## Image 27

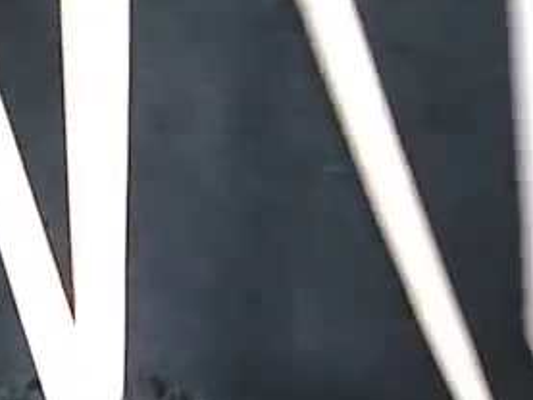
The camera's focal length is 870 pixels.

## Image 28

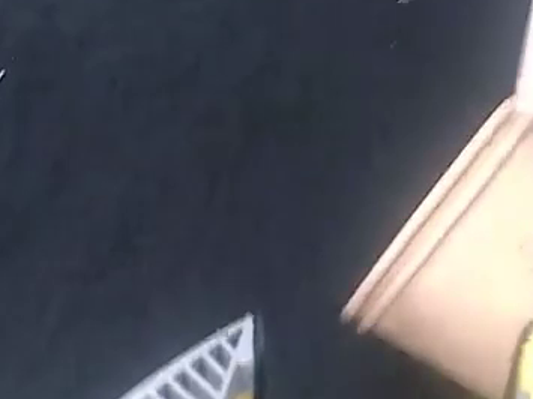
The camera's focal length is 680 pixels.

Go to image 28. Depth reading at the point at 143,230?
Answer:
23.8 cm
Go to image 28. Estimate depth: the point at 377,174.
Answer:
23.6 cm
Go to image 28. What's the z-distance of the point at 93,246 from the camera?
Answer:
23.7 cm
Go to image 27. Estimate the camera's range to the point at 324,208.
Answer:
17.1 cm
